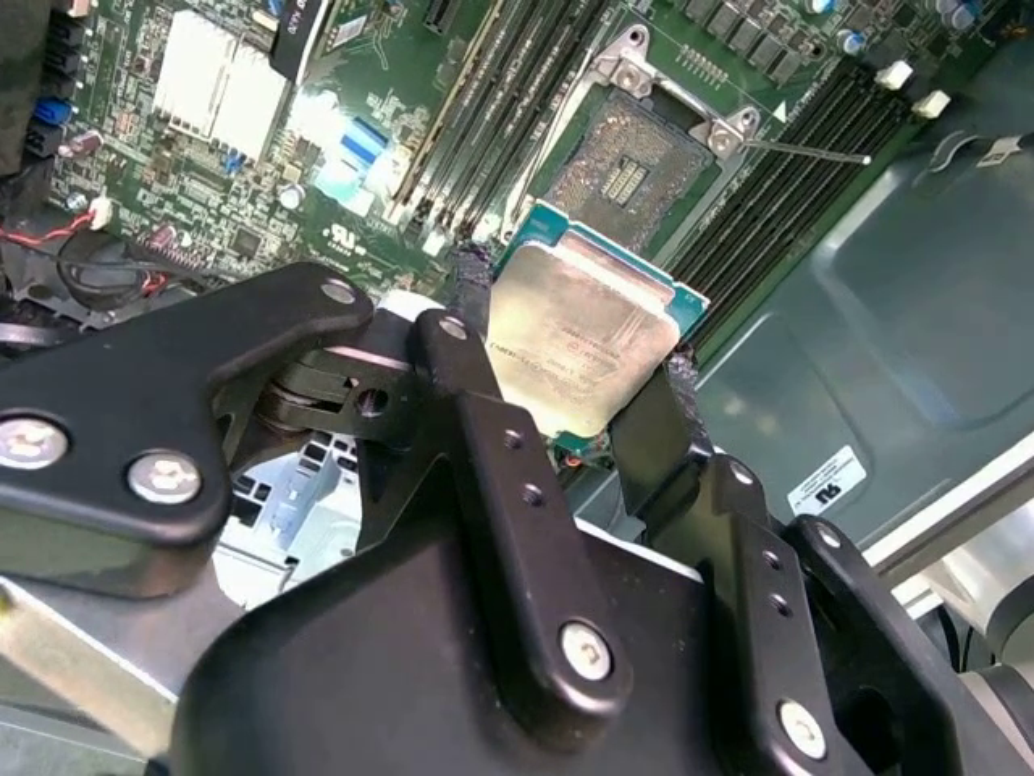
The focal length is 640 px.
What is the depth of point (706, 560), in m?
0.098
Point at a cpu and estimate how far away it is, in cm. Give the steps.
Location: (584, 333)
Edges: (491, 284), (647, 379)
Span in pixels = sqrt((647 - 491)**2 + (379 - 284)**2) = 183 px
Real span ~ 4.3 cm
Depth = focal length * real span / span in pixels = 640 * 4.3 / 183 = 15.0 cm
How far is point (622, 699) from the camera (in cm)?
6.0
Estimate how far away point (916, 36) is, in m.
0.238
